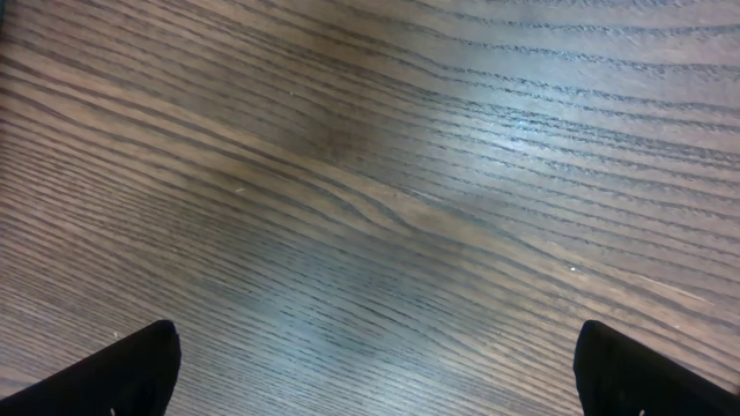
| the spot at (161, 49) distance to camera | 6 in. |
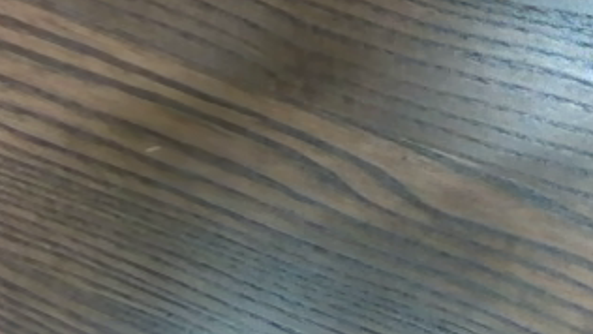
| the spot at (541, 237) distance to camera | 6 in. |
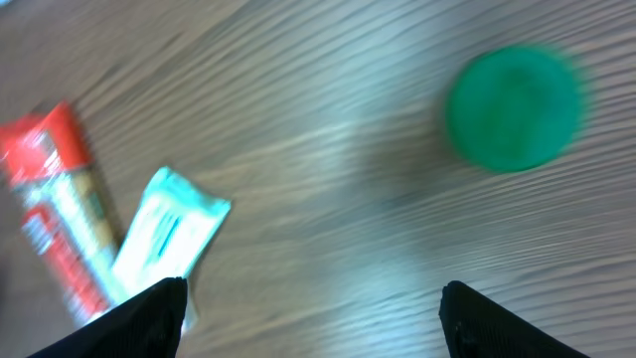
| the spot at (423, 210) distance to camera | 11 in. |
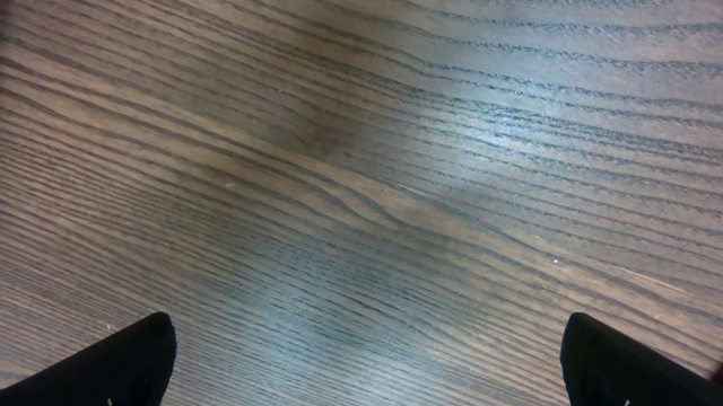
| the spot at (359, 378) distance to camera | 7 in. |
